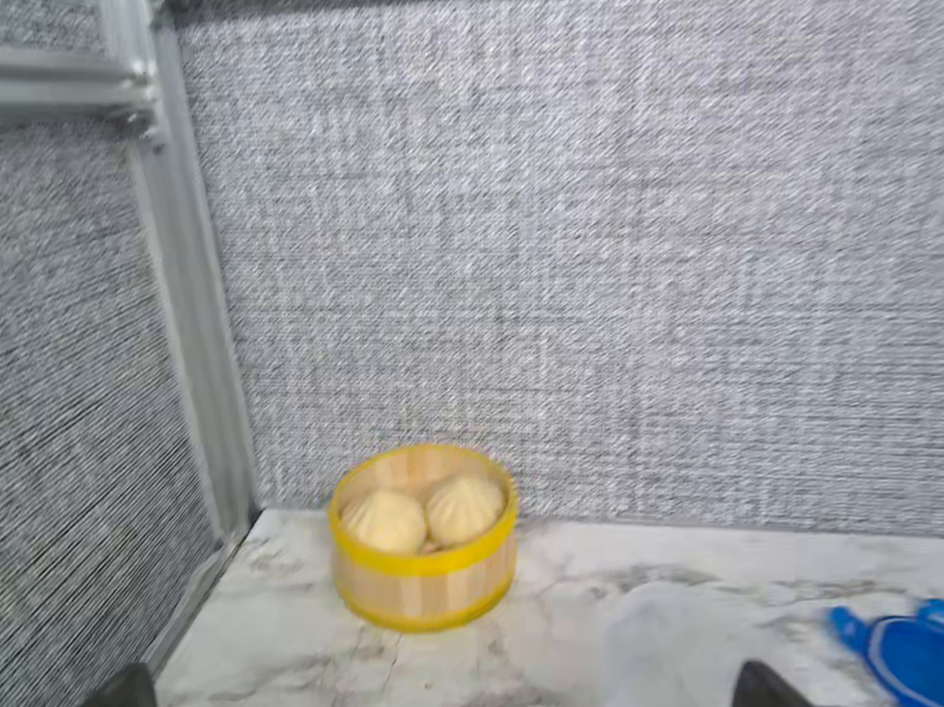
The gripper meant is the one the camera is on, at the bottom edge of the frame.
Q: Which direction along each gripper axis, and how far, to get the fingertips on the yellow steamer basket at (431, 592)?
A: 0.2 centimeters to the right, then 23.8 centimeters down, then 24.0 centimeters forward
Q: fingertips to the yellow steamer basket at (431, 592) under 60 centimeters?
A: yes
